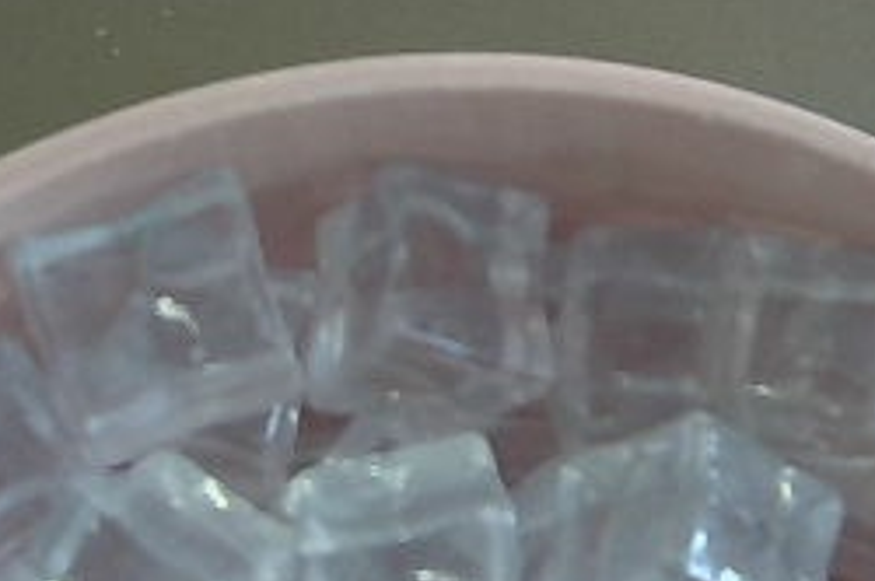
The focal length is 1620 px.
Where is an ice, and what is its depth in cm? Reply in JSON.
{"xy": [159, 330], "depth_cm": 17.2}
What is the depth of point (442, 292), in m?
0.179
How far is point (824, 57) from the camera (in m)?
0.265
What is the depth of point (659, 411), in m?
0.181
